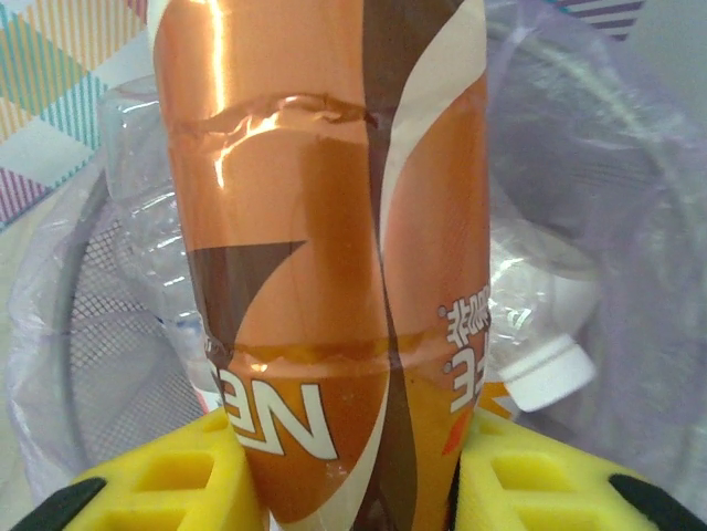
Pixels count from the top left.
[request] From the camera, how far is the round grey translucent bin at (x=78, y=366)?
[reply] 19.3 centimetres from the camera.
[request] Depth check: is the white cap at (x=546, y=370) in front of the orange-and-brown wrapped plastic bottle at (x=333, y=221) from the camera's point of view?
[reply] no
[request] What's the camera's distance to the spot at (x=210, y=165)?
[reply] Estimated at 6.4 centimetres.
